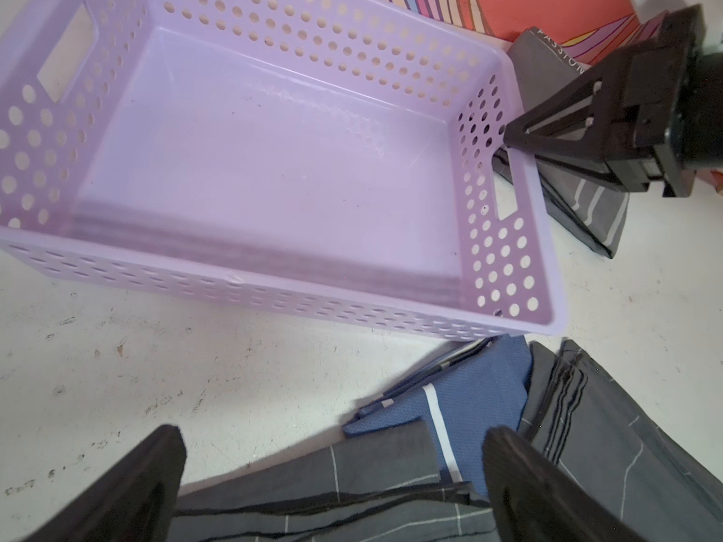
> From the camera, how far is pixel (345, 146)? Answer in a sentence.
Measured from the camera, pixel (345, 146) is 30.4 centimeters away.
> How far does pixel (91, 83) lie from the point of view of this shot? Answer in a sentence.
Judging by eye, pixel (91, 83) is 20.2 centimeters from the camera.
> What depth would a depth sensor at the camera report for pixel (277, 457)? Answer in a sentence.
In camera coordinates, pixel (277, 457) has a depth of 19.8 centimeters.
